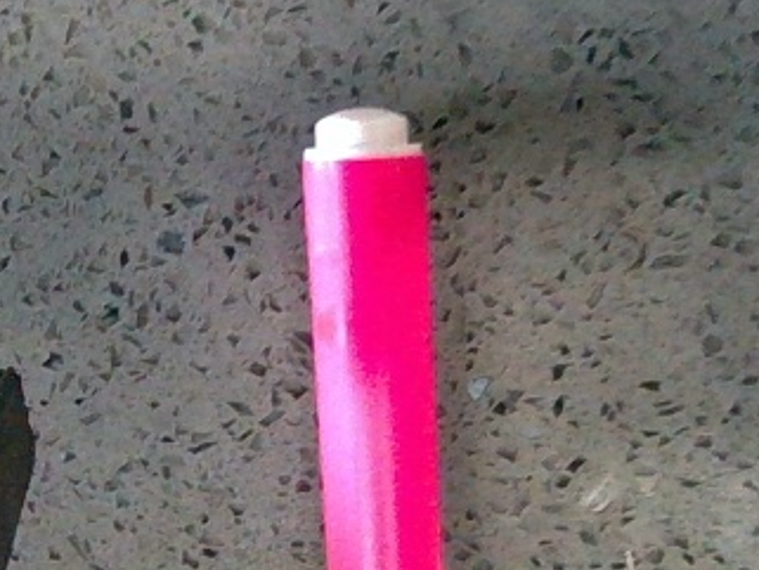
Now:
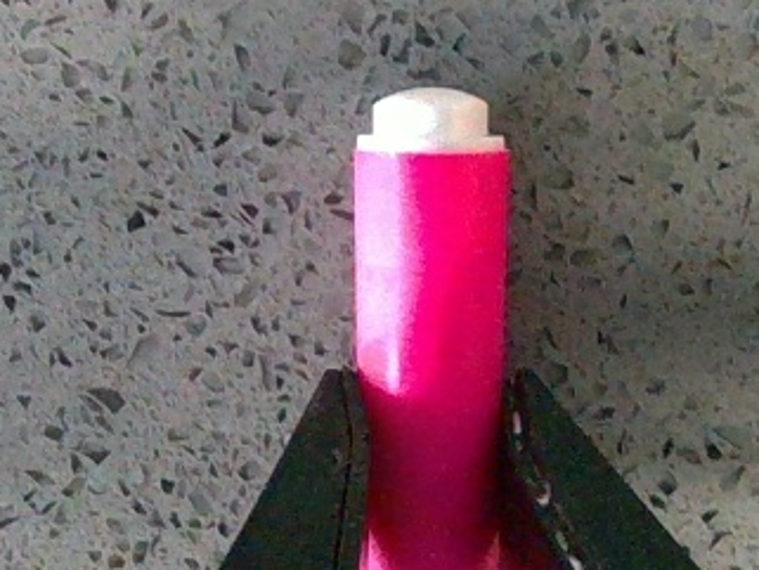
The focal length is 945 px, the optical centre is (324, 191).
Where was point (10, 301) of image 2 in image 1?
[230, 251]
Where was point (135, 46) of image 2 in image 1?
[369, 37]
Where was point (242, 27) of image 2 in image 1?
[466, 29]
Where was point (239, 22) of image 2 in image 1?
[465, 25]
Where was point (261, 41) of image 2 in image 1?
[482, 42]
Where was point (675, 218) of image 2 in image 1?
out of view
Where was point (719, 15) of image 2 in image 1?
out of view
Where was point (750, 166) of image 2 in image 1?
out of view
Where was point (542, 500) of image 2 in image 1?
on the gripper
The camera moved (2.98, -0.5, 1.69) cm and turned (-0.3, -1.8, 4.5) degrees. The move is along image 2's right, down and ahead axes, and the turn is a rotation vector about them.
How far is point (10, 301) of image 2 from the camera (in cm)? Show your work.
In image 1: (230, 251)
Lens distortion: small
Without the rotation = (230, 251) rotated by (0.3, 1.8, -4.5) degrees = (265, 252)
Shift in x = 265 − 10 = 255 px
Pixels from centre = 265 − 324 = -59 px
Depth = (focal length × move right − pixels from centre × move ahead) / shift = (945 × 2.98 − (-59) × 1.69) / 255 = (2816.1 − (-99.71)) / 255 = 2915.81 / 255 = 11.4 cm
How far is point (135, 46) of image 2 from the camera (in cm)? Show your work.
In image 1: (369, 37)
Lens distortion: small
Without the rotation = (369, 37) rotated by (0.3, 1.8, -4.5) degrees = (386, 27)
Shift in x = 386 − 135 = 251 px
Pixels from centre = 386 − 324 = 62 px
Depth = (focal length × move right − pixels from centre × move ahead) / shift = (945 × 2.98 − 62 × 1.69) / 251 = (2816.1 − 104.78) / 251 = 2711.32 / 251 = 10.8 cm
